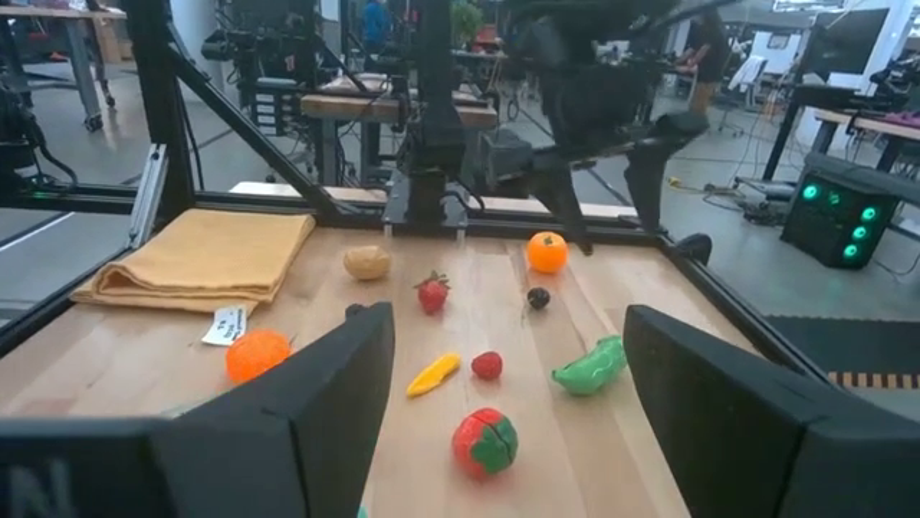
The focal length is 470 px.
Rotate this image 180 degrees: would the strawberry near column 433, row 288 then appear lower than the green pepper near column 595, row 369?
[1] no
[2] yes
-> [2]
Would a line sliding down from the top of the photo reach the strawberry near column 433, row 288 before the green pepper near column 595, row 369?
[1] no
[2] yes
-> [2]
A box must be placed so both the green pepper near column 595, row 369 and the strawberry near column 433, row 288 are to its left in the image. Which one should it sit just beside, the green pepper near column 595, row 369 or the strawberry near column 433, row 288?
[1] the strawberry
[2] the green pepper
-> [2]
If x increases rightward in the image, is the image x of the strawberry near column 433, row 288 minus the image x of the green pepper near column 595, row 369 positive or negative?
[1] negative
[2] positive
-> [1]
